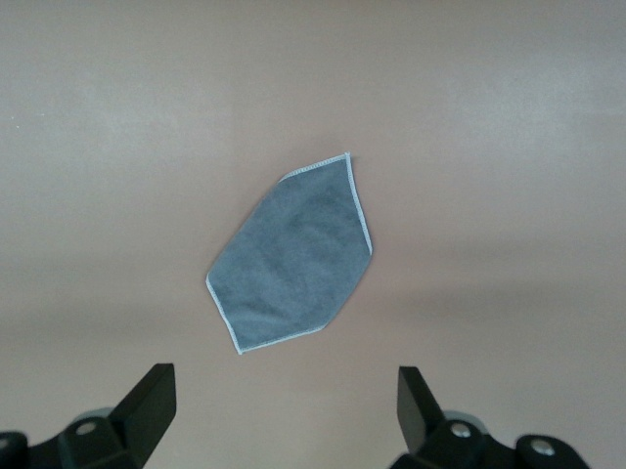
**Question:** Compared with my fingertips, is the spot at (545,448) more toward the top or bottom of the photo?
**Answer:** bottom

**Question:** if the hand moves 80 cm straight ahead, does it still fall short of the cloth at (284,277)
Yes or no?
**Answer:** no

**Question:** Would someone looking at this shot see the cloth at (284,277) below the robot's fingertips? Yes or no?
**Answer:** no

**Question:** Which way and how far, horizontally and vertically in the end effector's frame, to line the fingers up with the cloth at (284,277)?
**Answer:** 3.1 cm to the left, then 4.6 cm down

